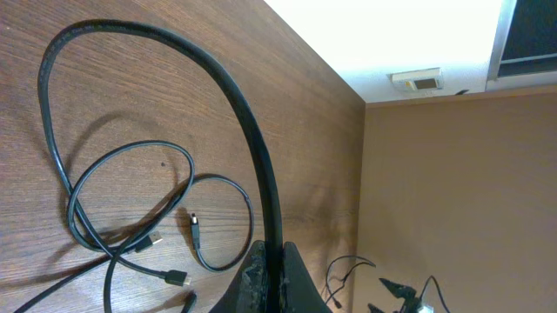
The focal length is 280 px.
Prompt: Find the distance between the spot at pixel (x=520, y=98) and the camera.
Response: 837 millimeters

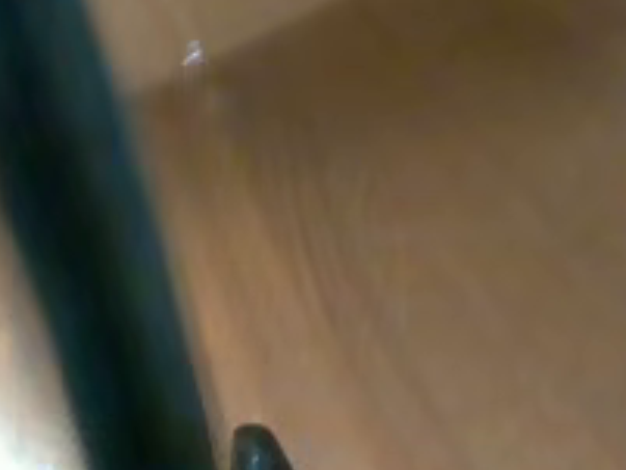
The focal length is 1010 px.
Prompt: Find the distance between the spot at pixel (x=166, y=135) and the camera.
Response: 885 millimeters

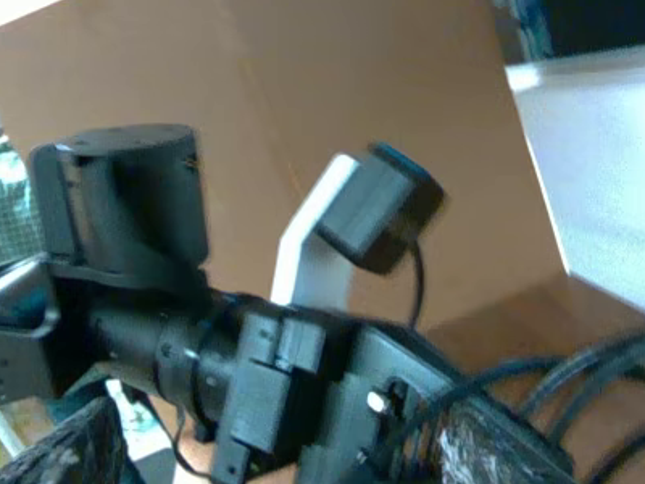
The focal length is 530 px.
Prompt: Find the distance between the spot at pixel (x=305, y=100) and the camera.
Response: 899 millimeters

